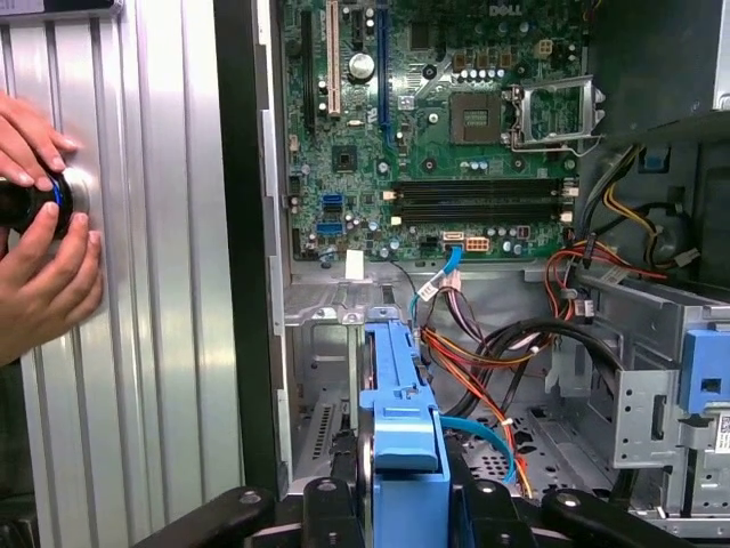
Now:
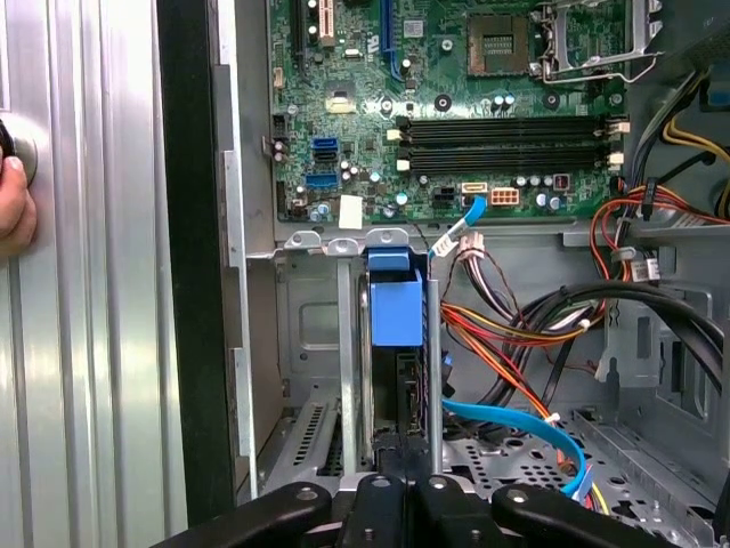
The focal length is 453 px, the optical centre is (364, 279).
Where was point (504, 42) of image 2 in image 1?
[480, 116]
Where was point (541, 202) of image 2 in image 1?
[506, 248]
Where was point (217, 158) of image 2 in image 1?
[265, 263]
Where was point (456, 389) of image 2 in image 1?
[437, 391]
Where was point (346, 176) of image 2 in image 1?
[349, 226]
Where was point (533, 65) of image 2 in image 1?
[503, 135]
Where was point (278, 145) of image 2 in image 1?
[294, 200]
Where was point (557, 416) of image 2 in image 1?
[510, 420]
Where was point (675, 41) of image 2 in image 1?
[614, 128]
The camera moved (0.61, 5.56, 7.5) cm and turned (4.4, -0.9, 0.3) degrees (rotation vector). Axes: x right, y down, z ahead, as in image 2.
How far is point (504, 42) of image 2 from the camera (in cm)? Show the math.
Match in image 1: (480, 116)
Lens distortion: small
Corrected for the turn = (480, 116) rotated by (-4.4, 0.9, -0.3) degrees = (484, 153)
Parallax in y = 153 − 42 = 111 px
Pixels from centre = 153 − 279 = -126 px
Depth = (focal length × move down − pixels from centre × move ahead) ÷ parallax = (453 × 5.56 − (-126) × 7.5) ÷ 111 = (2518.68 − (-945)) ÷ 111 = 3463.68 ÷ 111 = 31.2 cm
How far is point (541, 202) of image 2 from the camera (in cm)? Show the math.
Match in image 1: (506, 248)
Lens distortion: small
Corrected for the turn = (506, 248) rotated by (-4.4, 0.9, -0.3) degrees = (513, 282)
Parallax in y = 282 − 202 = 80 px
Pixels from centre = 282 − 279 = 3 px
Depth = (focal length × move down − pixels from centre × move ahead) ÷ parallax = (453 × 5.56 − 3 × 7.5) ÷ 80 = (2518.68 − 22.5) ÷ 80 = 2496.18 ÷ 80 = 31.2 cm
